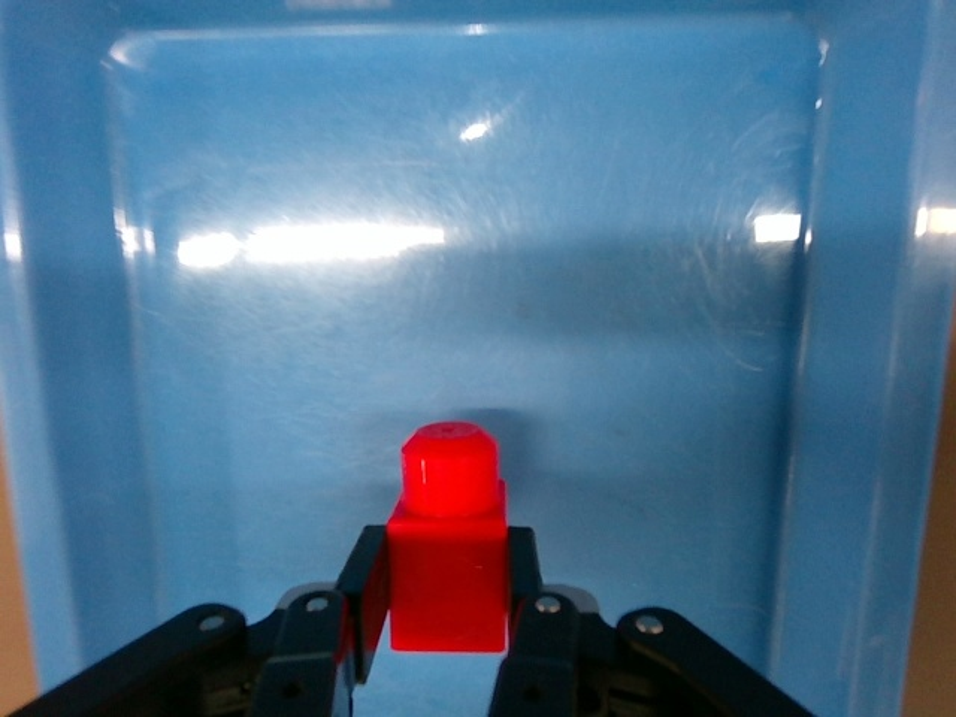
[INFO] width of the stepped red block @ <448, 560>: 3.0 cm
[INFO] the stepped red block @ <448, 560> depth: 14.6 cm
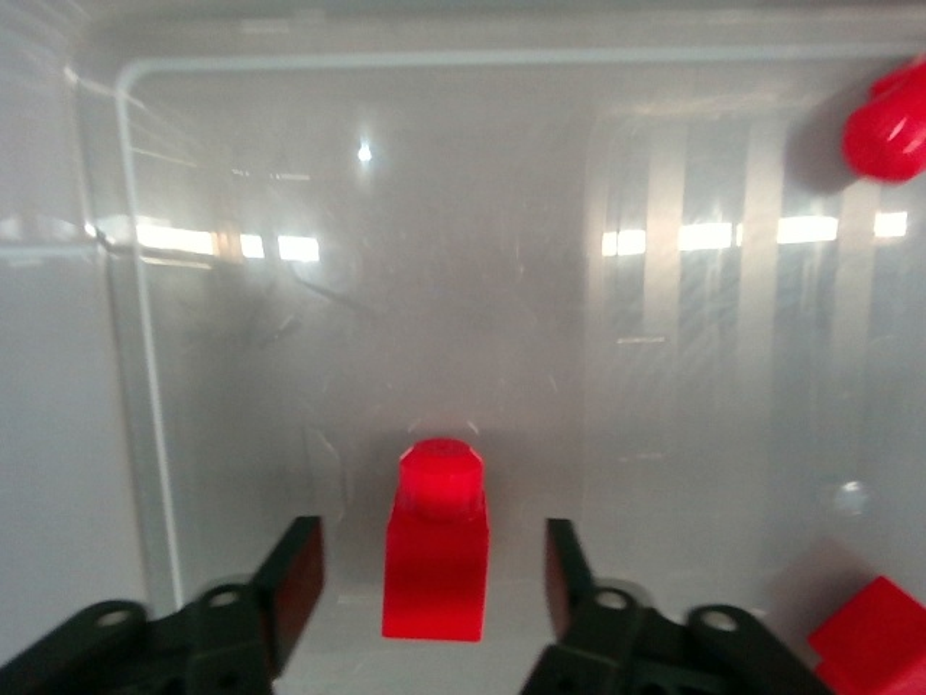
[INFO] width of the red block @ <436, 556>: 3.0 cm
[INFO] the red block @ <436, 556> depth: 15.9 cm
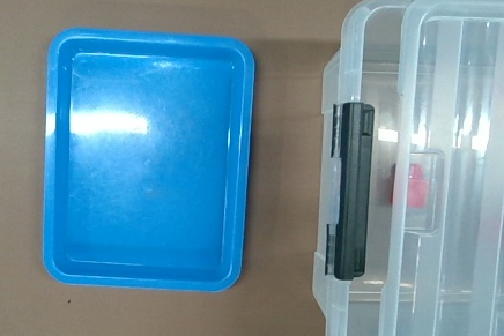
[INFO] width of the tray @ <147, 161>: 26.3 cm
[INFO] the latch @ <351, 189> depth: 44.4 cm
